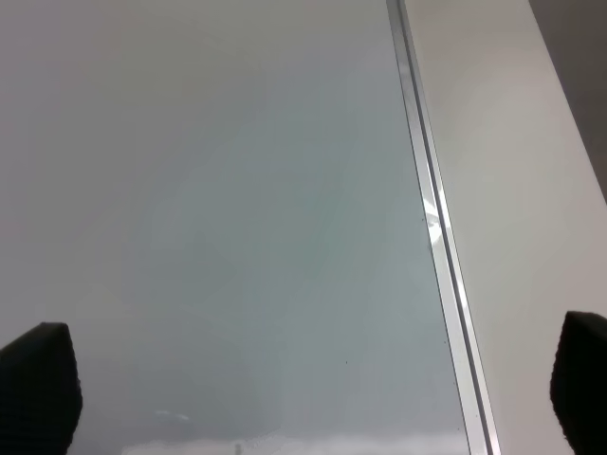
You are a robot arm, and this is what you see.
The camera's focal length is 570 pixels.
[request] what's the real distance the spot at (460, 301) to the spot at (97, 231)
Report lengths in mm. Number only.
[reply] 256
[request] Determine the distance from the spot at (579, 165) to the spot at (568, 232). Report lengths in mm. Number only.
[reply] 69
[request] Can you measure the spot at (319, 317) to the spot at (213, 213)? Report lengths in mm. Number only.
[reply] 110
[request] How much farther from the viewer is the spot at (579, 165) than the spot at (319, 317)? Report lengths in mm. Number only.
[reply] 87
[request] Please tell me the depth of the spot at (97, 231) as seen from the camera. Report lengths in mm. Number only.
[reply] 402
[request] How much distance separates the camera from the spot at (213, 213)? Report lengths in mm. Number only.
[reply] 413
